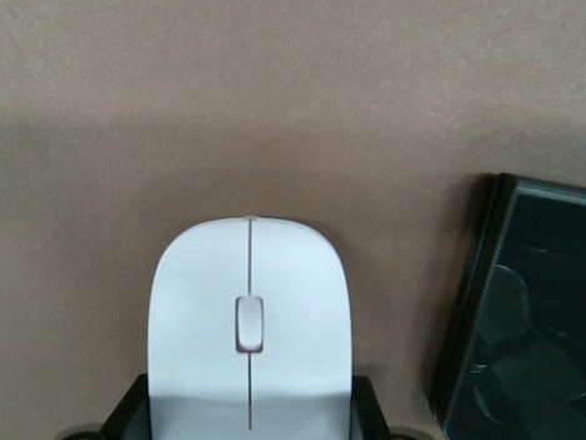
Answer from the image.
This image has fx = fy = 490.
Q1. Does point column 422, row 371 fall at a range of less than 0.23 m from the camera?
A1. Yes

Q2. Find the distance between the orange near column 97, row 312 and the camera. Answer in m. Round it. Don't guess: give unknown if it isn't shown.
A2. unknown

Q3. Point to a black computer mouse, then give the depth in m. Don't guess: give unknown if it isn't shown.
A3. unknown

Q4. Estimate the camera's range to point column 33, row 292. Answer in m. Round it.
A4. ~0.14 m

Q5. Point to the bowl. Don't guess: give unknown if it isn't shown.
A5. unknown

